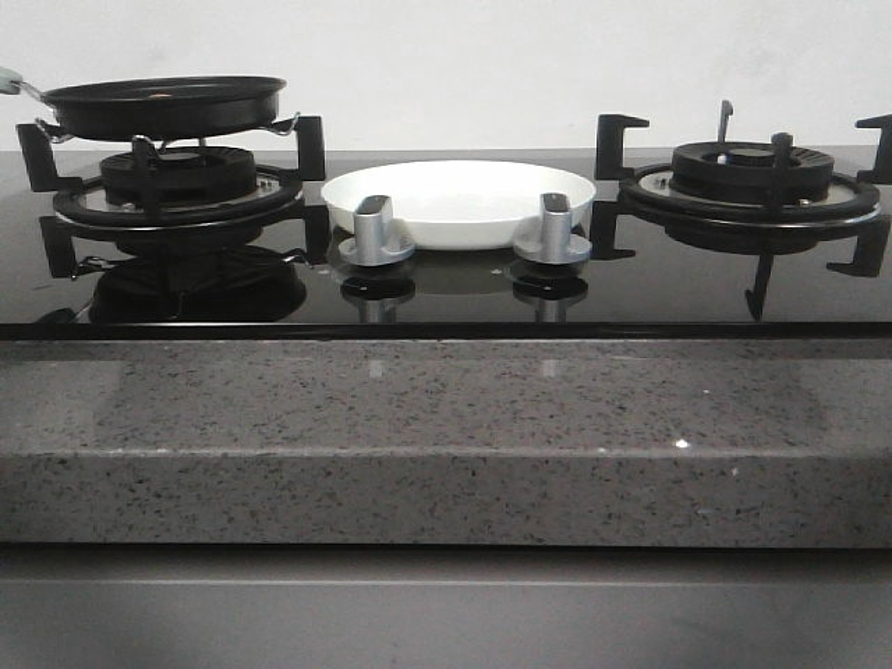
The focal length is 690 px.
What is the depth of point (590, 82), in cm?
75.8
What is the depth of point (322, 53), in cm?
75.4
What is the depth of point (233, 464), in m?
0.235
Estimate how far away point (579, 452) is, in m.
0.232
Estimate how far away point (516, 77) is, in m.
0.756
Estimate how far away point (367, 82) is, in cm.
76.4
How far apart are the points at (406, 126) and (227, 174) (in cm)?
32.8
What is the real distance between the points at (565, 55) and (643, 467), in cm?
62.6
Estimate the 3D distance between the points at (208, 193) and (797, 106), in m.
0.644
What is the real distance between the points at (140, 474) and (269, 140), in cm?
62.3
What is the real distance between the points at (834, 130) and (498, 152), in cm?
37.9
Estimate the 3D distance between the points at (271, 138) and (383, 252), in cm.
50.3
